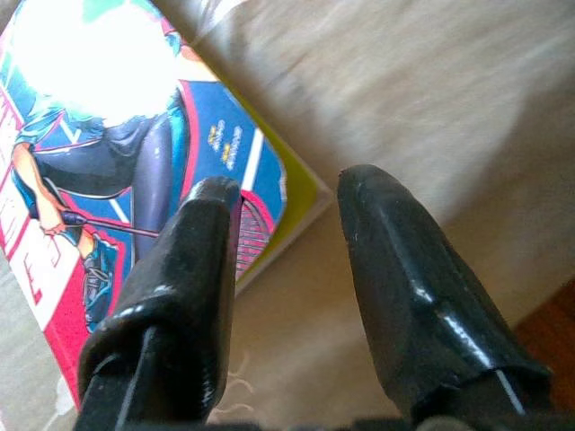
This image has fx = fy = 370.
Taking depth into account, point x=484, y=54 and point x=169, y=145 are 5 inches apart.
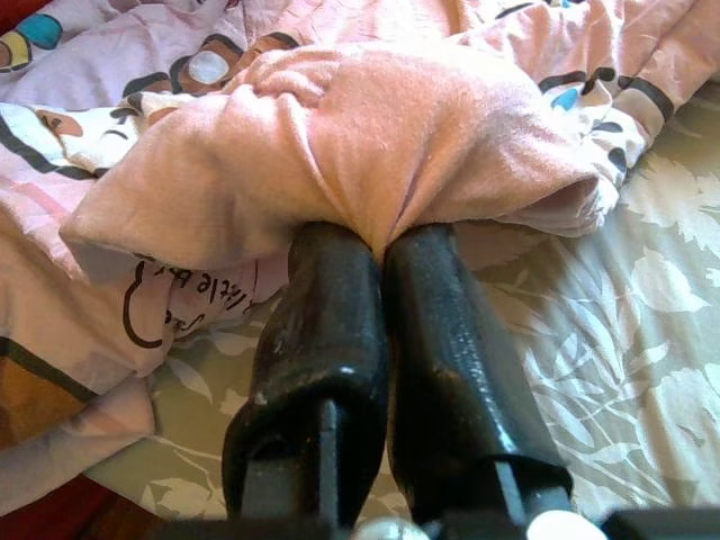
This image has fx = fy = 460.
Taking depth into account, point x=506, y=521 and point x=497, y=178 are 2 inches apart.
